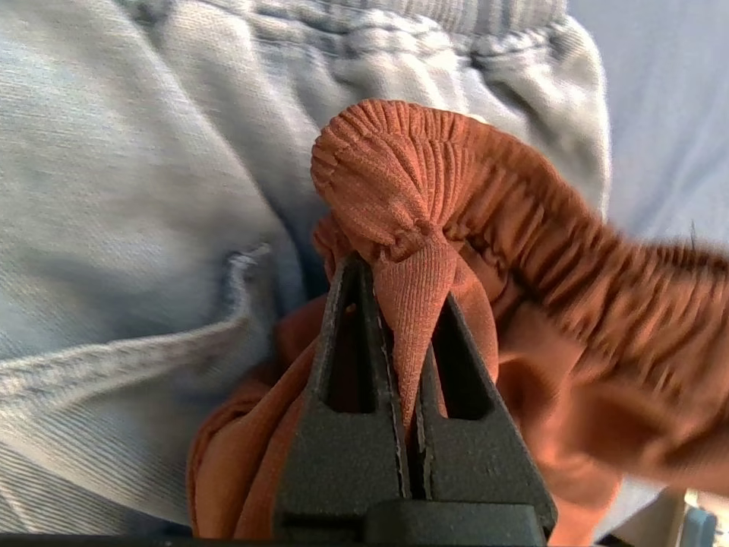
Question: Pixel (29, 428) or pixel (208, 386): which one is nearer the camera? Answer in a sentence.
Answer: Pixel (29, 428) is the nearer one.

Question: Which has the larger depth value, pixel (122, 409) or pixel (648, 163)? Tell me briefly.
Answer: Farther: pixel (648, 163)

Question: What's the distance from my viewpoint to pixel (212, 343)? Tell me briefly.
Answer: Maybe 15.0 centimeters.

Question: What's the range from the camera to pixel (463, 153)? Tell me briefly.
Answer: Estimated at 14.5 centimeters.

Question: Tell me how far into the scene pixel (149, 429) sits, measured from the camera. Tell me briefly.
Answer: 14.5 centimeters.

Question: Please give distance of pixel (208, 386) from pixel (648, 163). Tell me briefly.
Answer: Straight line: 40.5 centimeters.

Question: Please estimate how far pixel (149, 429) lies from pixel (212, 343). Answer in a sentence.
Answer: It's about 3.2 centimeters.

